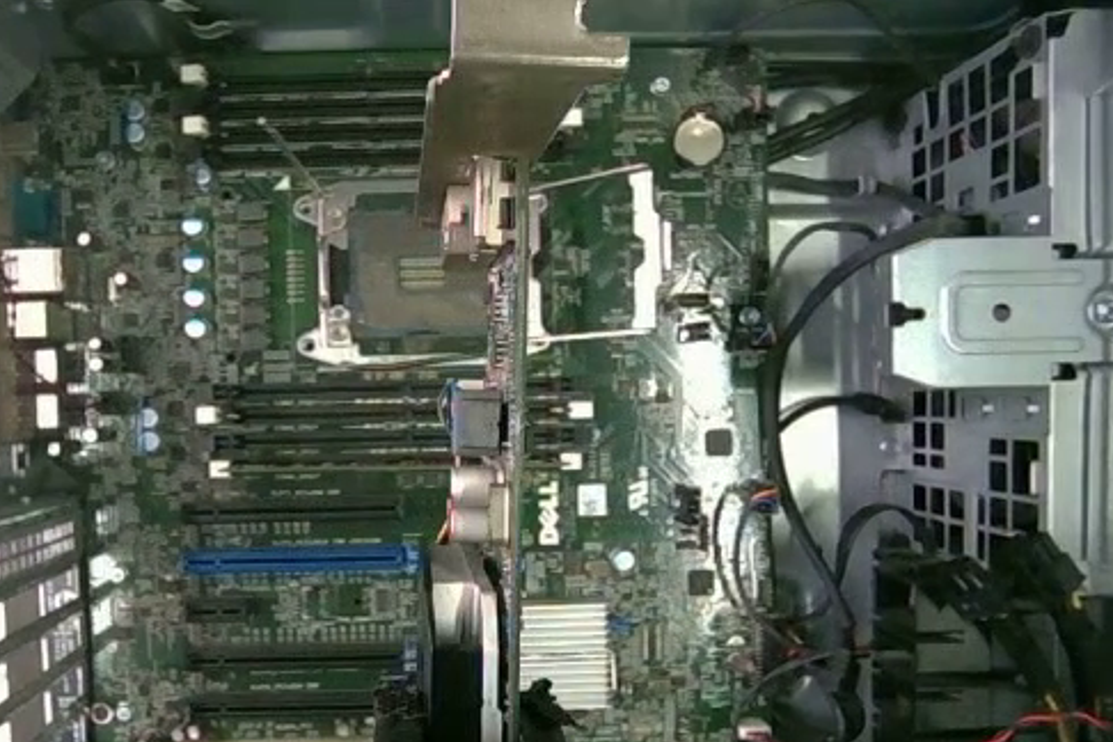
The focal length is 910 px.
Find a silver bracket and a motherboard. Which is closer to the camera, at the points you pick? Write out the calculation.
Silver bracket: pixel (995, 312), depth: about 28.9 cm
Motherboard: pixel (273, 346), depth: about 37.0 cm
Depths: 28.9 < 37.0
Closer to the camera: silver bracket
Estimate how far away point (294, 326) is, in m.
0.37
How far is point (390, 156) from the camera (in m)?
0.37
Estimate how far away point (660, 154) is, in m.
0.37
